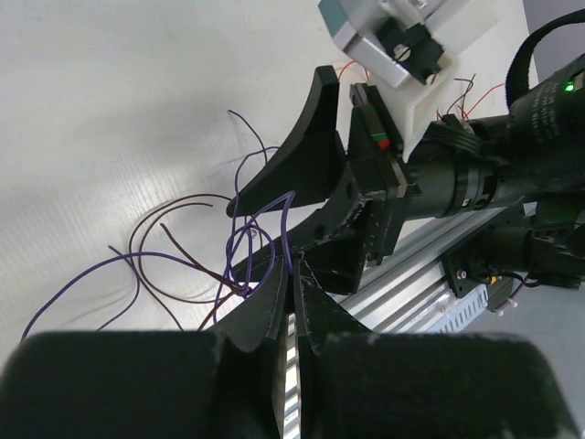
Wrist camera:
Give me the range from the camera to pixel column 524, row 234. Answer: around 45.7cm
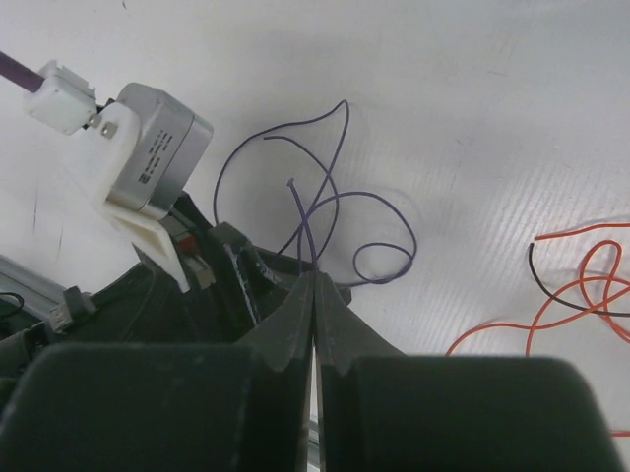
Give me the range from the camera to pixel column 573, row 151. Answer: around 22.3cm
